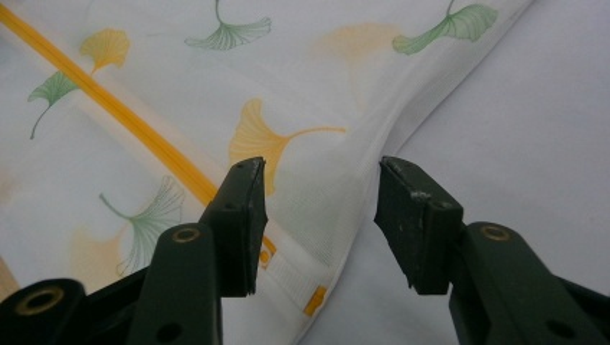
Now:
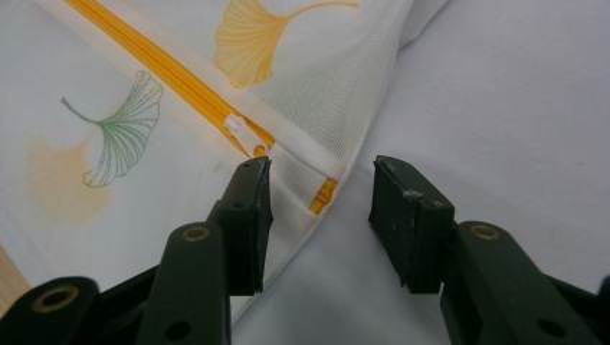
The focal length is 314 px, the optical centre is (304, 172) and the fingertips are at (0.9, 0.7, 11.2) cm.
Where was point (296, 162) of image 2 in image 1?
[293, 271]
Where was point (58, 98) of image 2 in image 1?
[97, 194]
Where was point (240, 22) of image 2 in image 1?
[249, 138]
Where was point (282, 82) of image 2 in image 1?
[283, 198]
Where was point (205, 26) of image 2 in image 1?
[222, 136]
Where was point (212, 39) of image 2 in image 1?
[226, 151]
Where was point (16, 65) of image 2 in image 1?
[64, 161]
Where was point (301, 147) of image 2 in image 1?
[297, 257]
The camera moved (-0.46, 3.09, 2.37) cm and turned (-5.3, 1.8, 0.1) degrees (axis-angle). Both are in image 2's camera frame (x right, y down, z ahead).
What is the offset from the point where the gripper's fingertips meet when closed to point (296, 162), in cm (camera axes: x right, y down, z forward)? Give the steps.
Same point in image 1: (293, 271)
Lens distortion: small
Corrected for the turn = (293, 271) rotated by (5.3, -1.8, -0.1) degrees = (284, 240)
Disparity in y = 240 − 162 = 78 px
Pixels from centre = 240 − 172 = 68 px
Depth = (focal length × move down − pixels from centre × move ahead) / disparity = (314 × 3.09 − 68 × 2.37) / 78 = (970.26 − 161.16) / 78 = 809.1 / 78 = 10.4 cm
Right of the camera = (x − centre x) × depth / focal length = (296 − 304) × 10.4 / 314 = -0.3 cm
Down from the camera = (y − centre y) × depth / focal length = (162 − 172) × 10.4 / 314 = -0.3 cm
Offset = (right, down, depth) − fingertips = (-0.3, -0.3, 10.4) − (0.9, 0.7, 11.2) = (-1.2, -1.0, -0.8) cm
Would closing now pinch that exact spot? maybe
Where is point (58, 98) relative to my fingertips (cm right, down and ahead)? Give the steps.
Same point in image 1: (97, 194)
Lens distortion: small
Corrected for the turn = (97, 194) rotated by (5.3, -1.8, -0.1) degrees = (83, 165)
Disparity in y = 165 − 98 = 67 px
Pixels from centre = 165 − 172 = -7 px
Depth = (focal length × move down − pixels from centre × move ahead) / disparity = (314 × 3.09 − (-7) × 2.37) / 67 = (970.26 − (-16.59)) / 67 = 986.85 / 67 = 14.7 cm
Right of the camera ≈ -11.7 cm
Down from the camera ≈ -3.5 cm
Offset = (right, down, depth) − fingertips = (-11.7, -3.5, 14.7) − (0.9, 0.7, 11.2) = (-12.6, -4.2, 3.5) cm
Would closing now pinch that exact spot? no
